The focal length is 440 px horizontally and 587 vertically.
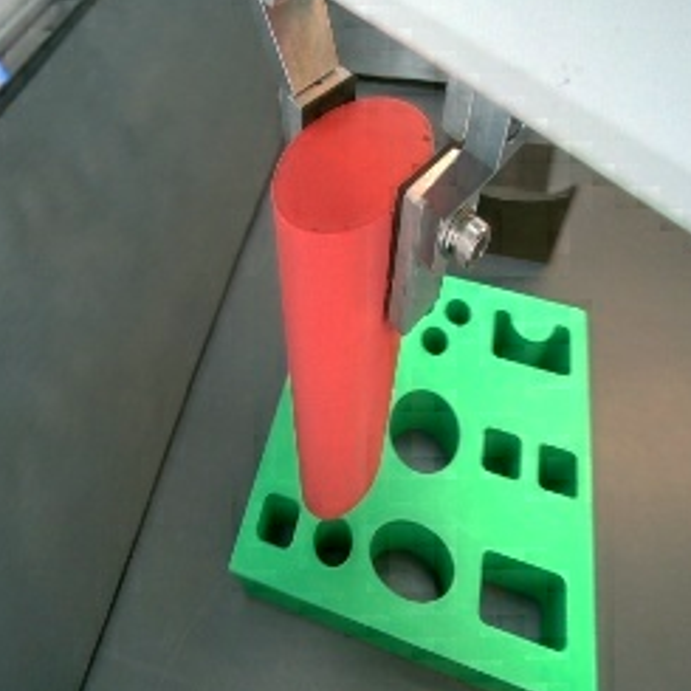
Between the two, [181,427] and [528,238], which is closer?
[181,427]

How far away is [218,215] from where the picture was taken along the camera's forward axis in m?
0.465

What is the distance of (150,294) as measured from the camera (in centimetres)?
39.3

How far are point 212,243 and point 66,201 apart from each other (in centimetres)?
13.6

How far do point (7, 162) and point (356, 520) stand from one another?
1.080ft

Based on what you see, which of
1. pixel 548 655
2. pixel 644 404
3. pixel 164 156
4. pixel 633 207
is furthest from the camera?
pixel 633 207

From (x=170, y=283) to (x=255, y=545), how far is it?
211 mm

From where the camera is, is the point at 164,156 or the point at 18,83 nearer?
the point at 18,83

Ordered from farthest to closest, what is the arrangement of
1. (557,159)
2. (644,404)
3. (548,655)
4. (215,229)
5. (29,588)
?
(557,159)
(215,229)
(644,404)
(29,588)
(548,655)

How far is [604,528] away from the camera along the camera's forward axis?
0.344 metres

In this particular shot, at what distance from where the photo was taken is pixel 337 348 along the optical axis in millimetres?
147

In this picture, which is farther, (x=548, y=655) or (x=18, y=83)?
(x=18, y=83)

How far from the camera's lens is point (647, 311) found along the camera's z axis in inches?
17.13

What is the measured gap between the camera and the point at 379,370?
0.165 metres

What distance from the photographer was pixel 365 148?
13.2 cm

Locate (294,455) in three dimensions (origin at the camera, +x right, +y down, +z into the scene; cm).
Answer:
(-3.7, 6.1, 32.4)

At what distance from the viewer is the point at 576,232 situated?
1.592 ft

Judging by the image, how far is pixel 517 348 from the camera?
1.232ft

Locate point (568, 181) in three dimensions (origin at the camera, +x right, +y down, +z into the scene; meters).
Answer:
(0.262, -0.144, 0.521)

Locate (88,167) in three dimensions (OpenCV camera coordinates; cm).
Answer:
(-22.1, -11.5, 37.2)

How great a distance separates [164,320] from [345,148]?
316 millimetres

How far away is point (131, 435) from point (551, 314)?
0.359 metres

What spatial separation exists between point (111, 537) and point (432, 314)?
290 mm
